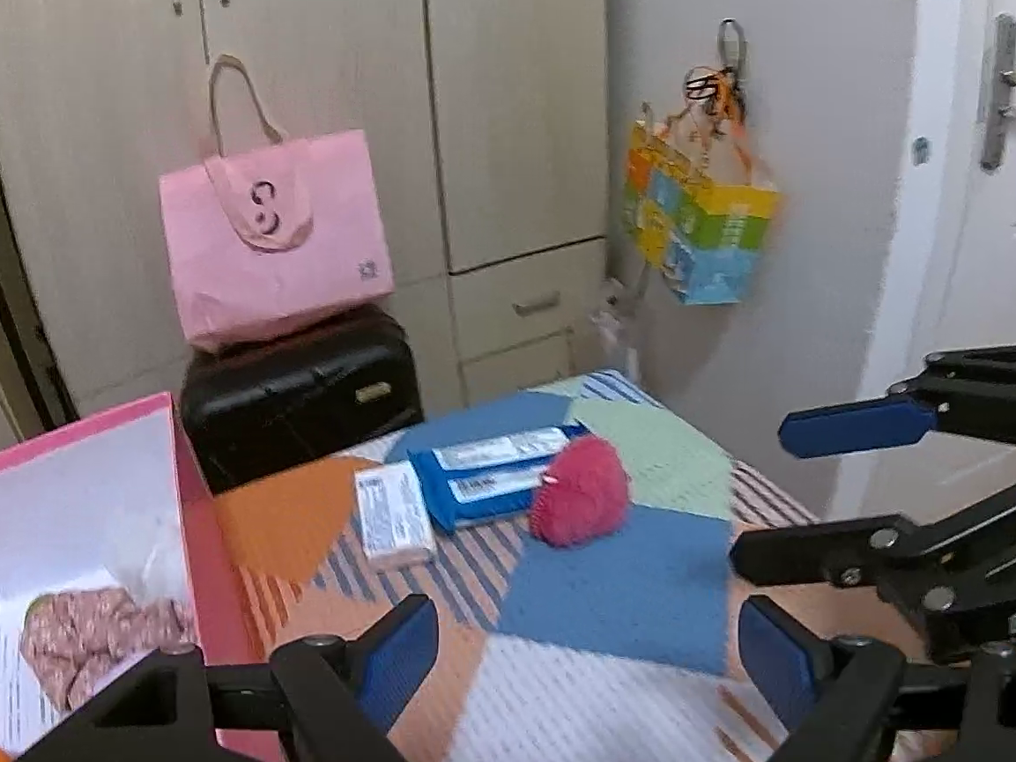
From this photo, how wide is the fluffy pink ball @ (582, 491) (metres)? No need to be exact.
0.06
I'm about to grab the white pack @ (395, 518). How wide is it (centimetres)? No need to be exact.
4
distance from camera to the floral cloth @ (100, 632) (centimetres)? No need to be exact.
27
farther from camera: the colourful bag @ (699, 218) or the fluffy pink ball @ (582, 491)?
colourful bag
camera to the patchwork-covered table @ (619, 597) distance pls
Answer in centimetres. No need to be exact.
36
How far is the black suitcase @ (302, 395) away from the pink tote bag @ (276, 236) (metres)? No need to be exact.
0.23
